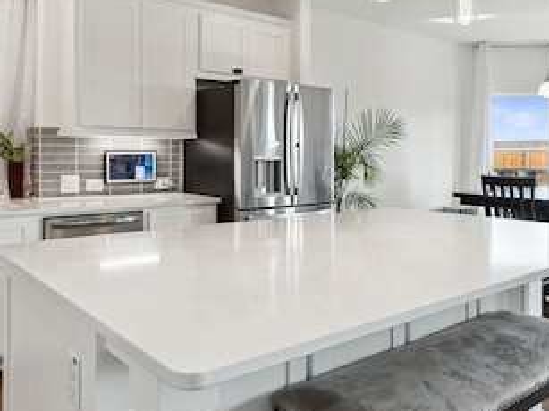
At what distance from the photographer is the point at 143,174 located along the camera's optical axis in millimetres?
4083

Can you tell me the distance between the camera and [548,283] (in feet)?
14.8

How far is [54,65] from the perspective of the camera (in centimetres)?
360

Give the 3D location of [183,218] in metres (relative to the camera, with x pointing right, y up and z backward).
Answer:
(-0.61, -0.08, -3.64)

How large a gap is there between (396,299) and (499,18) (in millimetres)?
5211

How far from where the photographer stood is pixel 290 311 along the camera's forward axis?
1.12m

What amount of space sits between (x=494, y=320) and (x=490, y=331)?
0.44 ft

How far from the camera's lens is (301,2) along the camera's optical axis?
14.4ft

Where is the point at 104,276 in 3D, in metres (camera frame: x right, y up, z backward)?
(-0.44, -0.18, -1.42)

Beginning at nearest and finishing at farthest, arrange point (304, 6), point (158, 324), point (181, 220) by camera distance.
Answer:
point (158, 324)
point (181, 220)
point (304, 6)

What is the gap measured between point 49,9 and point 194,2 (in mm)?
993

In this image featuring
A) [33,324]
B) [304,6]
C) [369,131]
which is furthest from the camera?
[369,131]

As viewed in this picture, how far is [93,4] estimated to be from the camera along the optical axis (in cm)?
345

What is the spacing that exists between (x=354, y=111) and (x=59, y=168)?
3106 millimetres

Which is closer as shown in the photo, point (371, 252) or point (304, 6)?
point (371, 252)

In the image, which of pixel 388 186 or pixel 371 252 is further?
pixel 388 186

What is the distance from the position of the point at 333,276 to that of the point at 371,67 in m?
4.75

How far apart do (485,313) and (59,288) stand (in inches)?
61.0

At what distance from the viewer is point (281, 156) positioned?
3.94 meters

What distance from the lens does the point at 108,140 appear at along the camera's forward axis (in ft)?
12.9

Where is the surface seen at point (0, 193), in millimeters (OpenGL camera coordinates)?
(-1780, 90, -3574)

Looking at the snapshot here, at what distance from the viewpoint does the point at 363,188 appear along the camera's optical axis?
565 cm
